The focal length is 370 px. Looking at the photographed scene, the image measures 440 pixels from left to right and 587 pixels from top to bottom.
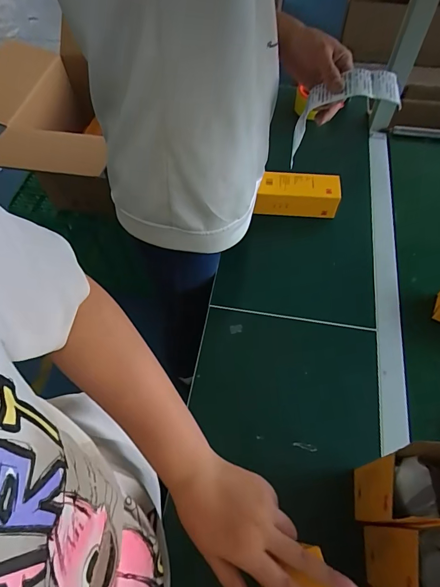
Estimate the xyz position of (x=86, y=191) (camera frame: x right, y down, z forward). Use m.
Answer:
(-0.421, -0.323, 1.177)

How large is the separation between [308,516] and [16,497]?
0.478m

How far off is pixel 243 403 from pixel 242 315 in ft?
0.510

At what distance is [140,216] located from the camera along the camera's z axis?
22.56 inches

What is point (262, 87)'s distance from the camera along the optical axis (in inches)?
20.10

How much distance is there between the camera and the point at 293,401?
59.5 cm

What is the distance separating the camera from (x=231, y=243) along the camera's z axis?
60.4 cm

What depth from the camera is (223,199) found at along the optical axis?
0.521 m

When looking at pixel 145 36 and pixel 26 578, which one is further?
pixel 145 36

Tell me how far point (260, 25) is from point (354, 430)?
0.542 m

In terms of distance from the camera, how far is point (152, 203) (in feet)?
1.792

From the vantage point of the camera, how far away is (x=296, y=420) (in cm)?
58.0

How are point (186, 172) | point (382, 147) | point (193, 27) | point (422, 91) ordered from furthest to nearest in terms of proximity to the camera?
point (422, 91) → point (382, 147) → point (186, 172) → point (193, 27)

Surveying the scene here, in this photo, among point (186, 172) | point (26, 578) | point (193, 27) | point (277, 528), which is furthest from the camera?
point (186, 172)

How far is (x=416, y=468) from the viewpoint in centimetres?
38.1

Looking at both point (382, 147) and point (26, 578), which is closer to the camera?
point (26, 578)

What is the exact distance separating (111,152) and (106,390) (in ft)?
1.257

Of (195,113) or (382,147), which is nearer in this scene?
(195,113)

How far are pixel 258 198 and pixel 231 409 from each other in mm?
410

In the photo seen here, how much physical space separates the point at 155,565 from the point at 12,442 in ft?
0.846

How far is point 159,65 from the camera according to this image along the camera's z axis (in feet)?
1.579

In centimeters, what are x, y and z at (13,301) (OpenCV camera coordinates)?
(-15.1, 0.6, 27.3)

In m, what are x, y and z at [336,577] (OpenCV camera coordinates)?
(0.103, 0.251, 0.329)
